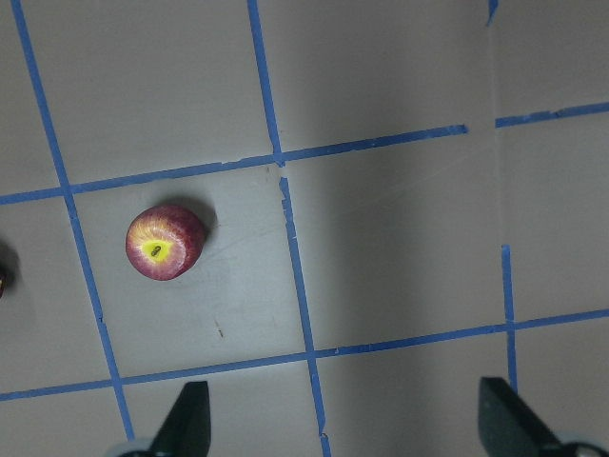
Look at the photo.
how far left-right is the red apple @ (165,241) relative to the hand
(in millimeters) 155 millimeters to the left.
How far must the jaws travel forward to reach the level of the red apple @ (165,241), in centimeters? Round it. Around 28 centimeters.
